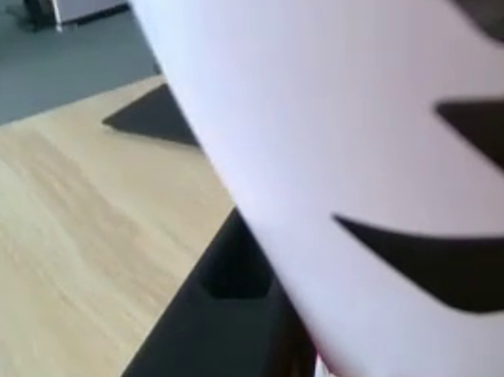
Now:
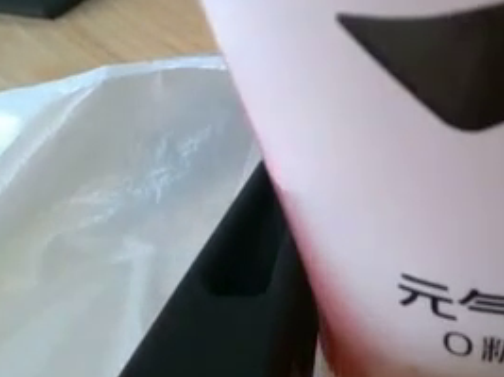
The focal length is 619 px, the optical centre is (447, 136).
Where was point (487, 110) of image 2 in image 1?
moved
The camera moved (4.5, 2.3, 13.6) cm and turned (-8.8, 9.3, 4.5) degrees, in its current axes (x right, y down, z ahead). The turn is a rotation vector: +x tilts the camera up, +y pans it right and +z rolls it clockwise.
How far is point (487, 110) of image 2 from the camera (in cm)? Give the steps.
In image 1: it moved, so can't triangulate
Depth by eye ≈ 4.9 cm
